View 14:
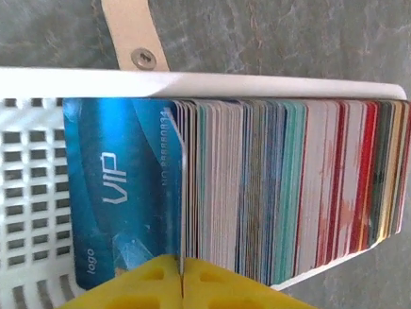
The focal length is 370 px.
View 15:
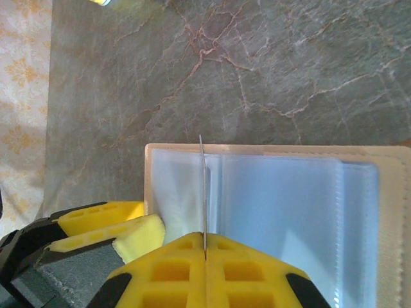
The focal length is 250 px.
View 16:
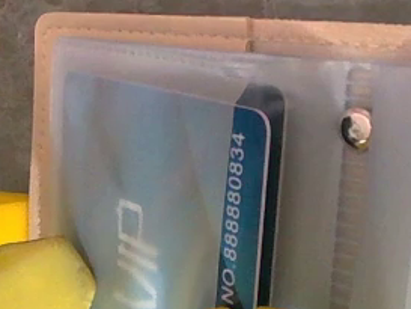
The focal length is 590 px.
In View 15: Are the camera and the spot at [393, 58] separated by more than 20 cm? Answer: Nope
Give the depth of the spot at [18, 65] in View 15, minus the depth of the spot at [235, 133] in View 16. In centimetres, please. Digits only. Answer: 42.3
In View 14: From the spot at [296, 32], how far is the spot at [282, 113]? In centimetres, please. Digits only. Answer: 9.3
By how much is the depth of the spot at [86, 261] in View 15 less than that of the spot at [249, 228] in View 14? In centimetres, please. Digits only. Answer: 3.1
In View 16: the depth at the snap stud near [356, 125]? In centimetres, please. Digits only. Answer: 9.0
